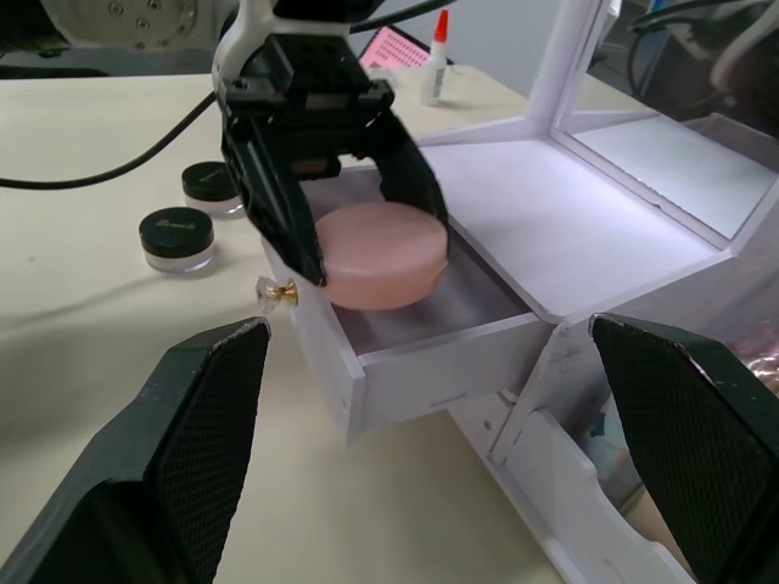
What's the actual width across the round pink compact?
1.8 inches
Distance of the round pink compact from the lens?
6.7 inches
